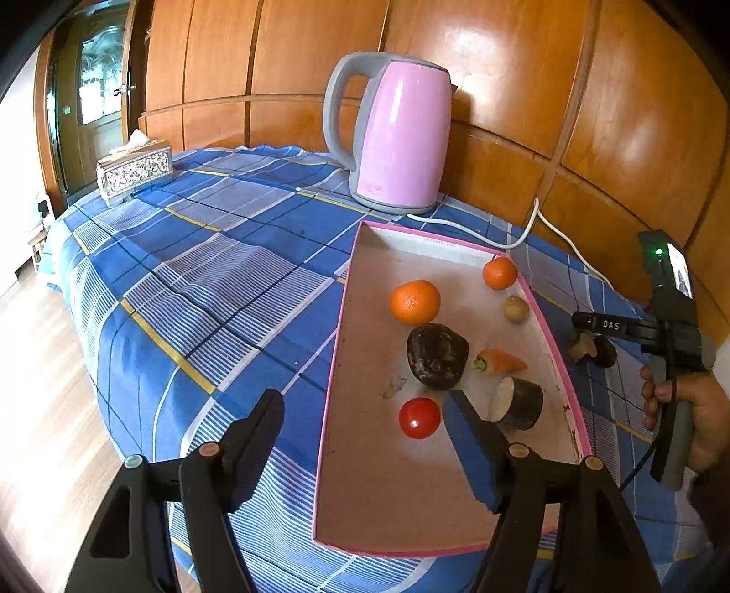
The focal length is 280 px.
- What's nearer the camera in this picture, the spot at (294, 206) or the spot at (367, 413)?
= spot at (367, 413)
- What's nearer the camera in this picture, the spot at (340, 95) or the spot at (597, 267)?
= spot at (340, 95)
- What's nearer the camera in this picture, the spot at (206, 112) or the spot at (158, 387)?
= spot at (158, 387)
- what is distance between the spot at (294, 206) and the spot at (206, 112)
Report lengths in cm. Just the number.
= 68.8
